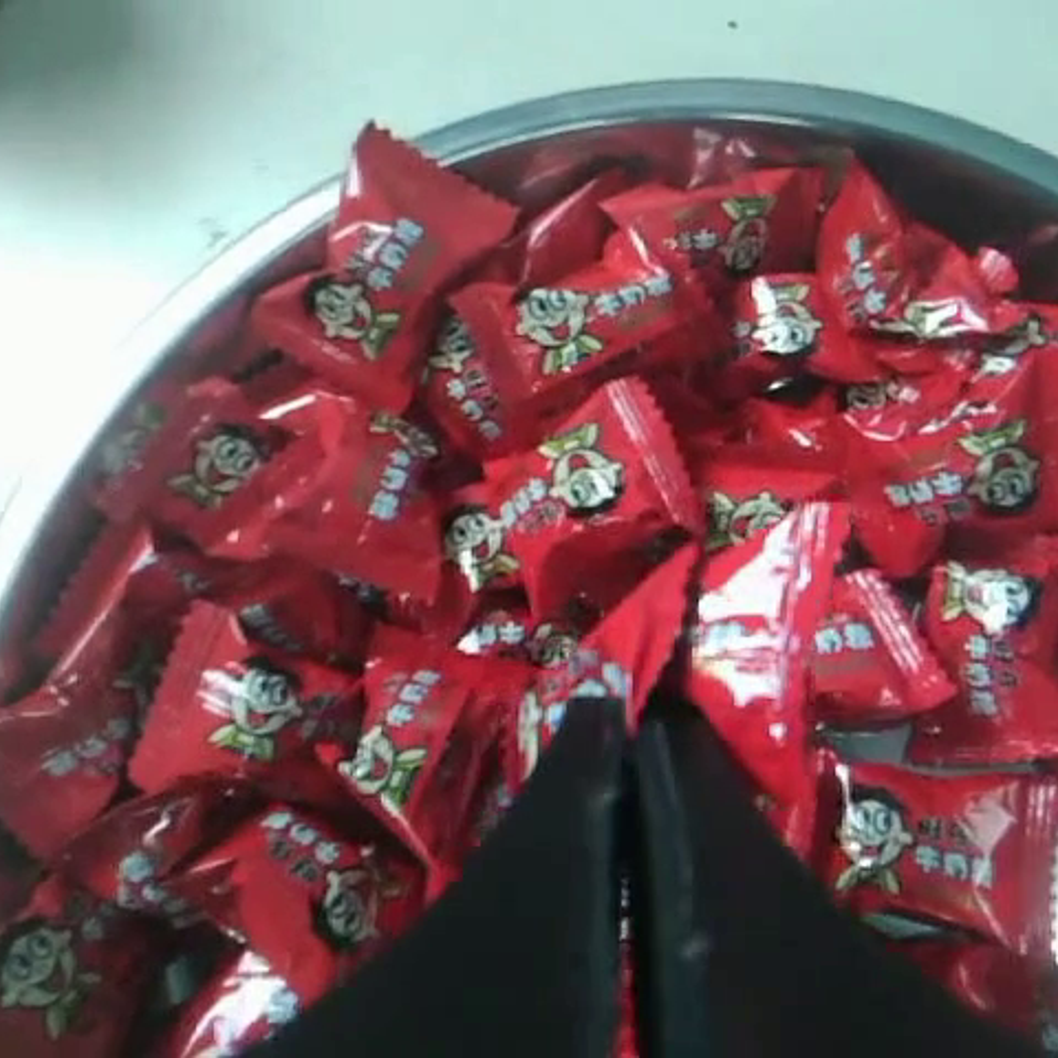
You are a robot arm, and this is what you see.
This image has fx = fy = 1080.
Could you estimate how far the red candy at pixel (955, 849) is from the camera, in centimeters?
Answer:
17.2 centimeters.
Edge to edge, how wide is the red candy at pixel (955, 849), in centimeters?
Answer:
2.2 centimeters.
